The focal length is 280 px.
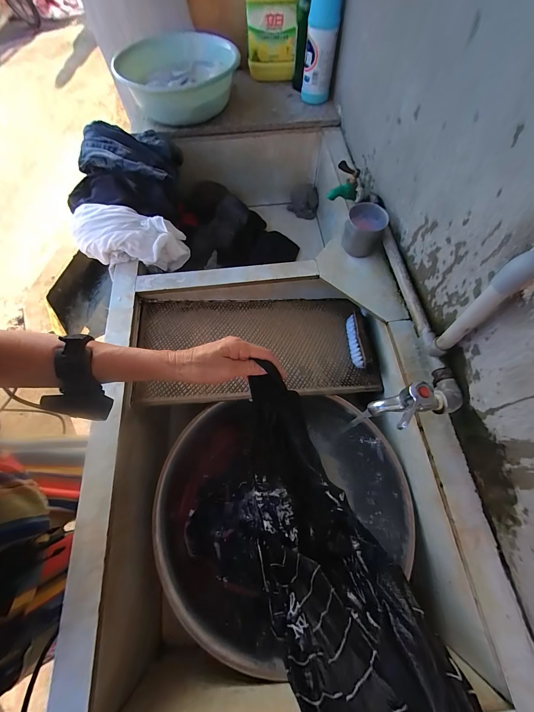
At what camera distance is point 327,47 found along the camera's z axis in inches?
24.52

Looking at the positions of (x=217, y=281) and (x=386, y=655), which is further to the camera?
(x=217, y=281)

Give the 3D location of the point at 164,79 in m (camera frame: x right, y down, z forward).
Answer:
(-0.272, -0.732, 0.742)

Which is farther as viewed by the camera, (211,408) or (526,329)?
(211,408)

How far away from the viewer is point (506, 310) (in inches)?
11.97

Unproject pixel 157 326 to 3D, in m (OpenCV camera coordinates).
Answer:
(-0.200, -0.054, 0.513)

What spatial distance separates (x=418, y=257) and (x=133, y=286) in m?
0.496

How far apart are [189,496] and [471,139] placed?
63.6 cm

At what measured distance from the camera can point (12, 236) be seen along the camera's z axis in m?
1.569

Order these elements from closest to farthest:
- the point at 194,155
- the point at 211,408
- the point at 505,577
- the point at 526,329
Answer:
the point at 526,329
the point at 505,577
the point at 211,408
the point at 194,155

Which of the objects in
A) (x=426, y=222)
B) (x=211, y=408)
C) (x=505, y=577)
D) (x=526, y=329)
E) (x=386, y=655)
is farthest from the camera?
(x=211, y=408)

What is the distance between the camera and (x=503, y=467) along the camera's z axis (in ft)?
1.077

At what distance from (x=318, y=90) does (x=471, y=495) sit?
0.920 meters

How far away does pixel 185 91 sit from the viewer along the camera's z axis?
1.960 feet

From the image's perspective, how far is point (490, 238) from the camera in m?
0.311

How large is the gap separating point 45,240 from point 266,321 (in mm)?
1711

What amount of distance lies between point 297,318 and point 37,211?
1.998 metres

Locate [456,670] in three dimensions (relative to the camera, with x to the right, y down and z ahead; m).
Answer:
(0.116, 0.192, 0.172)

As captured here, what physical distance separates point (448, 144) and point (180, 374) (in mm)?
439

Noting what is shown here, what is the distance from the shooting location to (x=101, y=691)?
0.320 metres

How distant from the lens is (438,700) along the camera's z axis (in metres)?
0.162

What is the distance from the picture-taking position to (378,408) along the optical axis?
36.3 cm
